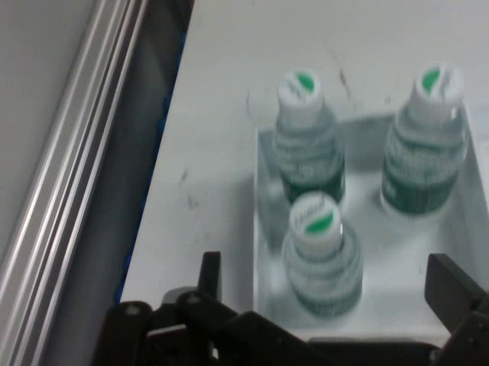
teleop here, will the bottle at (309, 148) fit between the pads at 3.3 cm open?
No

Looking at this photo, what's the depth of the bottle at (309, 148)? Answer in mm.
About 361 mm

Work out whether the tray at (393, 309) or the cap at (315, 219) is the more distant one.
The tray

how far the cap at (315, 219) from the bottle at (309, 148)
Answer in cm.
About 9.2 cm

